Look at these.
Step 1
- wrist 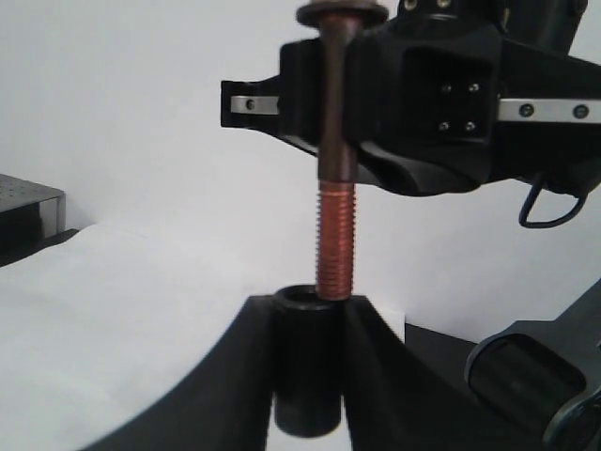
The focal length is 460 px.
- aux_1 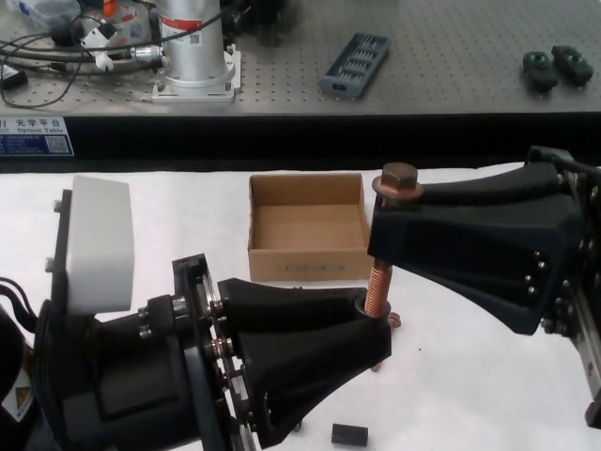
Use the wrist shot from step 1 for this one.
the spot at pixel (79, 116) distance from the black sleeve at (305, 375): 32 in
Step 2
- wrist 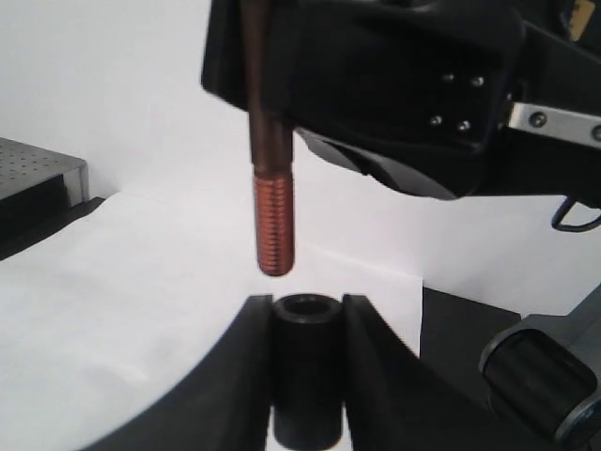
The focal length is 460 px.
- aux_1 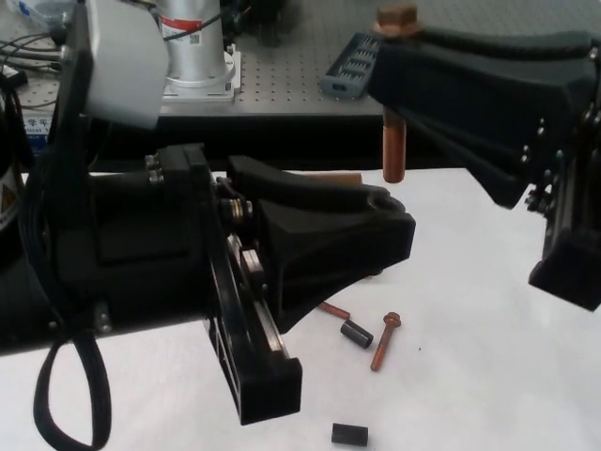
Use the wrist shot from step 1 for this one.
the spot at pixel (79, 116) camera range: 31 in
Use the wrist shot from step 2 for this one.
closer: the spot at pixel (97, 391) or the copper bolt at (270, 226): the copper bolt at (270, 226)
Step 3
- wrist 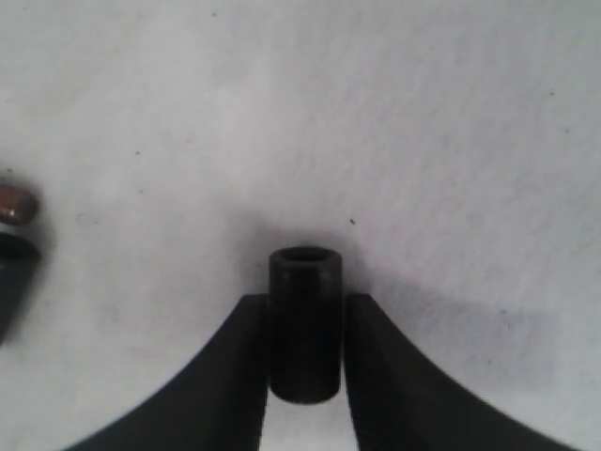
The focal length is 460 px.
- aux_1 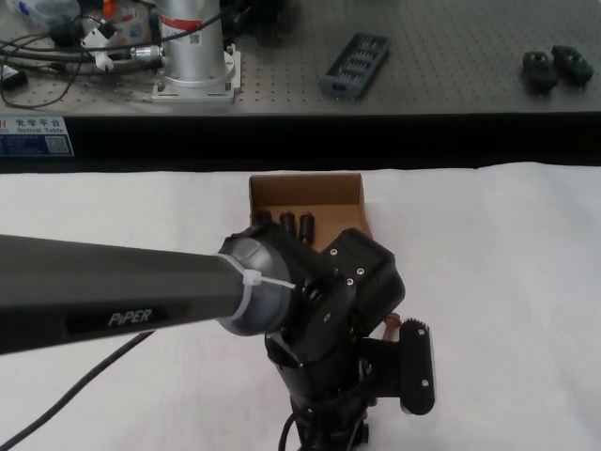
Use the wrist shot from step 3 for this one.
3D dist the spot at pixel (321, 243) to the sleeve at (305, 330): 1 in
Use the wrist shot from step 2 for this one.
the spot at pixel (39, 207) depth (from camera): 30 in
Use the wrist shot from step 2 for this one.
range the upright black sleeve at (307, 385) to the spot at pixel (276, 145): 2 in
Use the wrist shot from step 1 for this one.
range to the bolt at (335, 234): 4 in
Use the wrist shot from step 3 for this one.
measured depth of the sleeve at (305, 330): 4 in
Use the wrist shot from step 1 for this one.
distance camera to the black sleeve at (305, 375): 4 in
